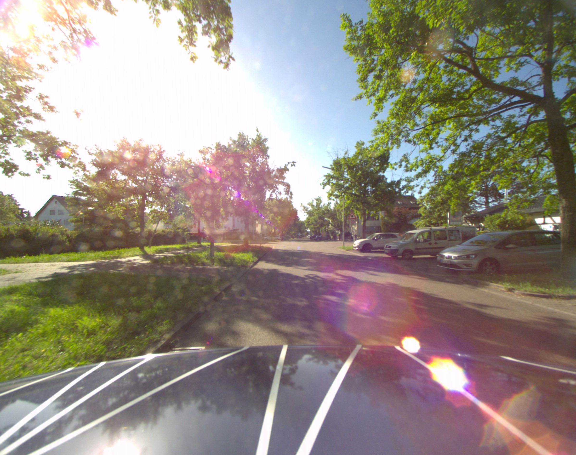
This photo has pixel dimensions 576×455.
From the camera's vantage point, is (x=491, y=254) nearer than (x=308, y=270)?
Yes

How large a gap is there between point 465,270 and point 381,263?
477cm

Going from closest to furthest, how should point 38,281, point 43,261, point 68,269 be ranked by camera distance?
point 38,281
point 68,269
point 43,261

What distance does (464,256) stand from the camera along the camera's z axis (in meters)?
7.79

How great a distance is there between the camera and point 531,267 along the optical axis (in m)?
7.32

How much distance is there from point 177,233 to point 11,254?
19.7 m

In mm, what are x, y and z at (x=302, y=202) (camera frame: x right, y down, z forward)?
(3772, -6597, 58901)

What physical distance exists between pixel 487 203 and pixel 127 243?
55.5m

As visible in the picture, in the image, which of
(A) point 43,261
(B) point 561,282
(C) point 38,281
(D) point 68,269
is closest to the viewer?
(B) point 561,282

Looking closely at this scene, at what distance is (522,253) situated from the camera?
7.40 m

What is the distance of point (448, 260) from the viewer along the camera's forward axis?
818 centimetres

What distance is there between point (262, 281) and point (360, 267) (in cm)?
547

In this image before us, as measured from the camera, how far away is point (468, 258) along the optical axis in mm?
7575

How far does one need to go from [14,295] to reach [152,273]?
398 centimetres

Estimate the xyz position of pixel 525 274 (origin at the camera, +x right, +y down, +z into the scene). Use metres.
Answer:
(8.03, 1.58, 7.41)

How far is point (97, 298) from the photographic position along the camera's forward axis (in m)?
4.83

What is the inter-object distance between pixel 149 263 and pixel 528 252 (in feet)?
52.4

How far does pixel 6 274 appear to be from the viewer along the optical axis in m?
7.99

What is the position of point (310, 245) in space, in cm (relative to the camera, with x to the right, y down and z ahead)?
(291, 241, 2861)

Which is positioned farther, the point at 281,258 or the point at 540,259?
the point at 281,258

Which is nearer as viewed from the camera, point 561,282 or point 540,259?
point 561,282

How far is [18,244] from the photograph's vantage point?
1544cm

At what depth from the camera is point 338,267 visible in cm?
1065
